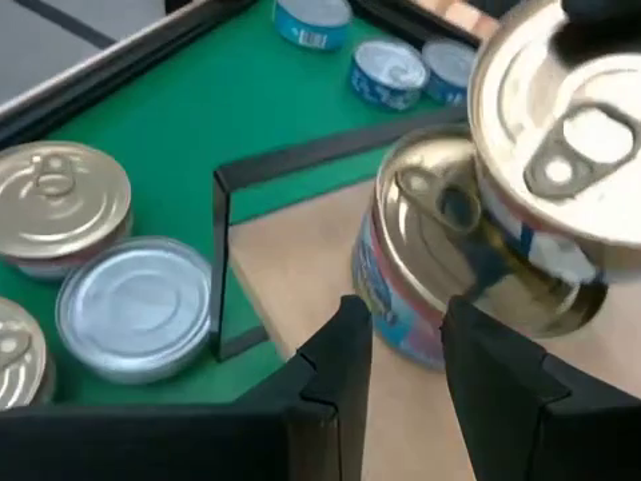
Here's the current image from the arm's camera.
Going by depth from the camera, is the surface at <303, 110> the nearer one relative to the surface at <395, 440>?
=> no
Is the surface at <143, 20> nearer to the point the photo was taken from than the gold-lidded tin @ <421, 261>?
=> no
the depth at the surface at <346, 148> (centimetres)? Round it. Say it as you would aloud.
=> sixteen centimetres
Give the depth of the surface at <465, 400> relative to the camera. In centimetres, please. Round it. Say it as you would aloud.
=> eight centimetres
How far apart are the surface at <465, 400> and the gold-lidded tin @ <421, 261> in real space, point to point (centimetres)? Round it. Say it as you would aloud.
=> five centimetres
Which is farther out, the surface at <307, 402> or the surface at <514, 42>?
=> the surface at <514, 42>
Tell me the distance between the surface at <346, 148> and the surface at <303, 110>. In centimetres, please. Round it. Say it as you would aloud.
=> thirty centimetres
Checking: how far is the surface at <395, 440> from the surface at <143, 20> (centimetres)? Round it. Say it as you would aloud.
=> two hundred two centimetres
